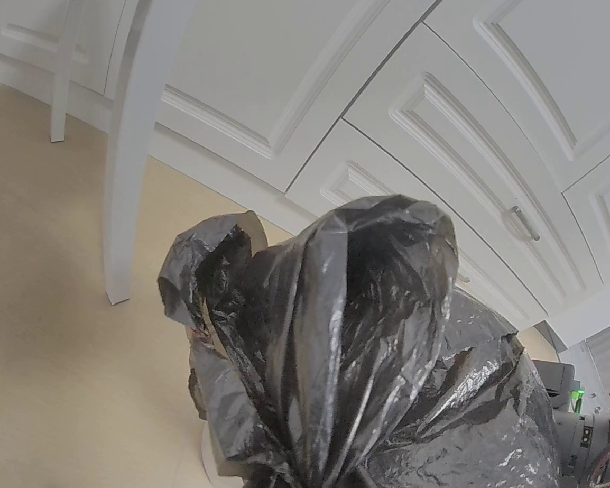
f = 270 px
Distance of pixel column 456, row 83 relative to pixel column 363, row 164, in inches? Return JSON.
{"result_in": 7.7}
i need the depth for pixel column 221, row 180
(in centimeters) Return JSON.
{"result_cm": 53.6}
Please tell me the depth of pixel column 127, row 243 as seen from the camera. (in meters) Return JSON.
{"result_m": 0.253}
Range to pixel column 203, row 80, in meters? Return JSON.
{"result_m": 0.403}
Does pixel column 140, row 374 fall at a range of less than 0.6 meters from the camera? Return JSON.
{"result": true}
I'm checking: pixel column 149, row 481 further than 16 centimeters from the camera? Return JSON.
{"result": true}
